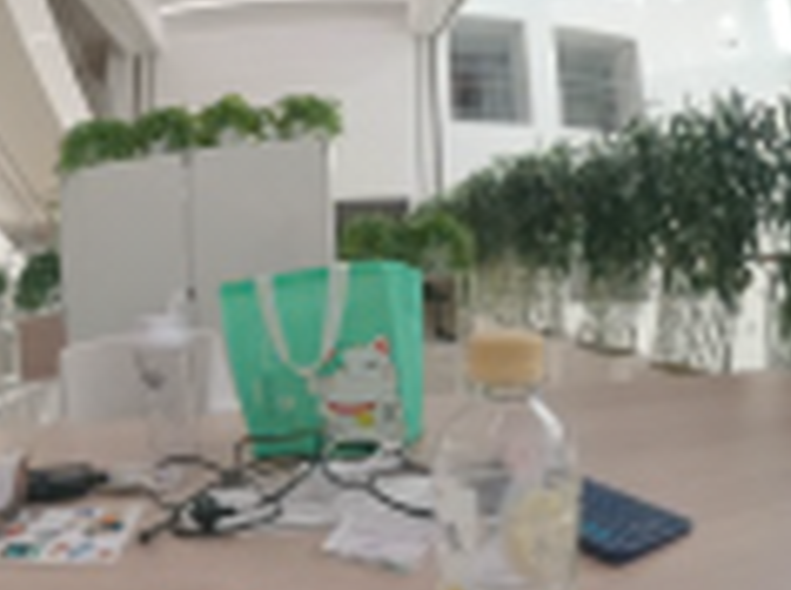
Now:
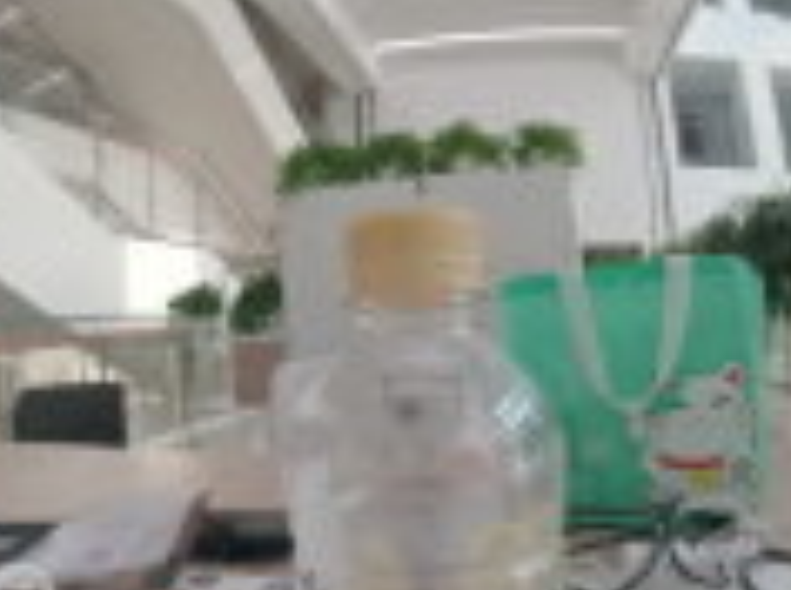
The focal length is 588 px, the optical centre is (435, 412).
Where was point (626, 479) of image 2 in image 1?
[308, 420]
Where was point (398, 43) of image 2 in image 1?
[186, 3]
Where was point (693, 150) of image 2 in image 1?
[469, 106]
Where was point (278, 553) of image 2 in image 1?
[80, 489]
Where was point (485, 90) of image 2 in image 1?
[265, 50]
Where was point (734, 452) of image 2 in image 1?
[382, 399]
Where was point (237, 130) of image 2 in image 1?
[25, 99]
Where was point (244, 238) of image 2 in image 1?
[23, 207]
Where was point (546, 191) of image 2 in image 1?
[304, 160]
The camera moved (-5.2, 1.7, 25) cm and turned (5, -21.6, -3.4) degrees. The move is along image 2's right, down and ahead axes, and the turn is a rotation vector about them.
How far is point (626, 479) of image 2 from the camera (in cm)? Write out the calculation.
In image 1: (308, 420)
Lens distortion: too large to triangulate
Depth ≈ 51.8 cm
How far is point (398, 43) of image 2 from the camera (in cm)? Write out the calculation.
In image 1: (186, 3)
Lens distortion: too large to triangulate
Depth ≈ 752.5 cm
